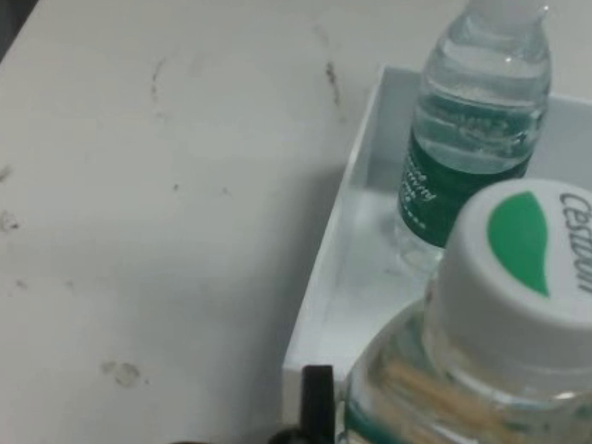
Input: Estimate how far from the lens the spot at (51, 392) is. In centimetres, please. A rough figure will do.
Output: ~42cm
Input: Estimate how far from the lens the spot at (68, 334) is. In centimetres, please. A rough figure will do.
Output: ~44cm
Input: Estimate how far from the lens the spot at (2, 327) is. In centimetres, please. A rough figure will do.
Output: ~45cm
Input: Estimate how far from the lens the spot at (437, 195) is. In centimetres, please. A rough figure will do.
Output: ~41cm
